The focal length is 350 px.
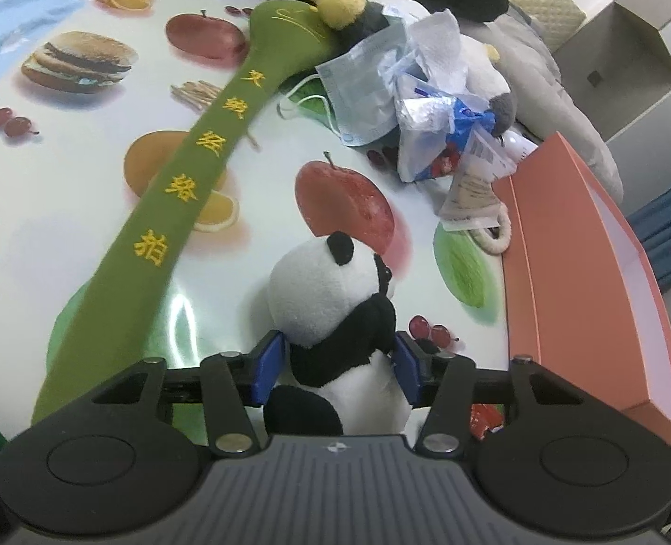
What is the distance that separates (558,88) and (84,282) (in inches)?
60.81

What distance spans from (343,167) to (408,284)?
107mm

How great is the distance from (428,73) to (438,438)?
308mm

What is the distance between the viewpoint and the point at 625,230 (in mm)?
415

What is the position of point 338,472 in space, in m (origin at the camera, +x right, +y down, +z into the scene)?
(0.000, 0.035, 0.054)

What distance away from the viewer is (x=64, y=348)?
0.348ft

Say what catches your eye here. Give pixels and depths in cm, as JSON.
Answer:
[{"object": "panda plush", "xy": [335, 319], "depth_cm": 13.6}, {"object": "green massage stick", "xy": [171, 207], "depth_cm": 15.2}]

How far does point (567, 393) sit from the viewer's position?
73 mm

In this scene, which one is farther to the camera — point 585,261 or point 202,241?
point 585,261

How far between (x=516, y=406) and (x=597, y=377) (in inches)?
7.50

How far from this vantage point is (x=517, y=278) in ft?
1.039

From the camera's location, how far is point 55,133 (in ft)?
0.502

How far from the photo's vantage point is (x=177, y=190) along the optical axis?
0.156m

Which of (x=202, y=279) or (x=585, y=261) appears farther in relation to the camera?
(x=585, y=261)

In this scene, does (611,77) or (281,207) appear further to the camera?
(611,77)

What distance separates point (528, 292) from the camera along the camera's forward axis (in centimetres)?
29.5

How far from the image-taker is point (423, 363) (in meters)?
0.111

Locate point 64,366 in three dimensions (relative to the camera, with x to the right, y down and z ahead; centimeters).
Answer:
(-10.4, 3.8, 10.2)
